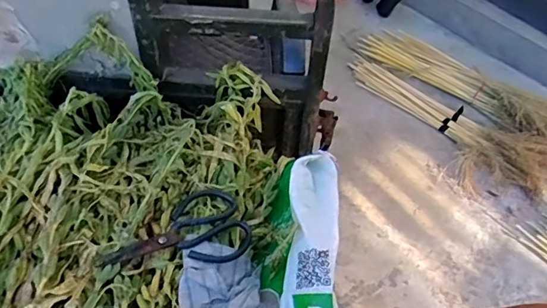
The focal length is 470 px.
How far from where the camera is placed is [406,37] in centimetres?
210.7

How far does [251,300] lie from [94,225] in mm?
239

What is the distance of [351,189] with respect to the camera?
5.350 feet

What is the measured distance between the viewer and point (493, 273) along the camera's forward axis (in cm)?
144.6

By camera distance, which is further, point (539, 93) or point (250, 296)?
point (539, 93)

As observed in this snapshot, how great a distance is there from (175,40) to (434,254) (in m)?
1.021

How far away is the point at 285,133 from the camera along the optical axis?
3.146 ft

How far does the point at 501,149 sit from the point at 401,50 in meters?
0.636

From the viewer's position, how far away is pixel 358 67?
198.9cm

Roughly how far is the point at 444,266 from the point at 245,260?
1011 millimetres

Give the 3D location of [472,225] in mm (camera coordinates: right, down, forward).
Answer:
(665, 240, 1557)

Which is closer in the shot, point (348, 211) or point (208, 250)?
point (208, 250)

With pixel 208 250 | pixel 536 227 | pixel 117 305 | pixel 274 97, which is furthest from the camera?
pixel 536 227

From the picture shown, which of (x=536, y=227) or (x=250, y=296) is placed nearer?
(x=250, y=296)

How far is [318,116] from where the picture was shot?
906 mm

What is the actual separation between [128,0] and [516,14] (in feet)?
6.017

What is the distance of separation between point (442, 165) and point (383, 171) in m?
0.223

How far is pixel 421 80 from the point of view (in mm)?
1949

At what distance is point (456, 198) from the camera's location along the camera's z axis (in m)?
1.618

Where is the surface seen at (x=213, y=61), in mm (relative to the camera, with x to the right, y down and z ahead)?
(-144, -223, 1123)

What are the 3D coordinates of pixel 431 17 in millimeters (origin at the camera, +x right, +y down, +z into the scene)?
(725, -626, 2136)

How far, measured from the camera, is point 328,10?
73.2 cm

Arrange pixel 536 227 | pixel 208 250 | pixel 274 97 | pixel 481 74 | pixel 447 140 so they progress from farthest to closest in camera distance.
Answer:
pixel 481 74 > pixel 447 140 > pixel 536 227 > pixel 274 97 > pixel 208 250
